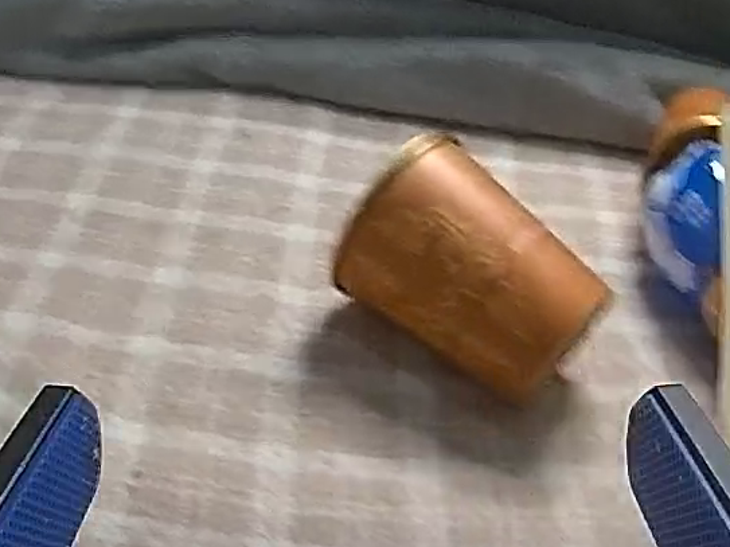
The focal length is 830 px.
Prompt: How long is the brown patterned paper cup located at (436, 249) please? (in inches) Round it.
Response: Around 3 in, longest side.

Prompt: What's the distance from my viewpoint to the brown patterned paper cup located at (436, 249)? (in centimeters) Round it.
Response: It's 28 cm away.

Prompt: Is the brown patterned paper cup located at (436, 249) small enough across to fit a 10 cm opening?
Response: yes

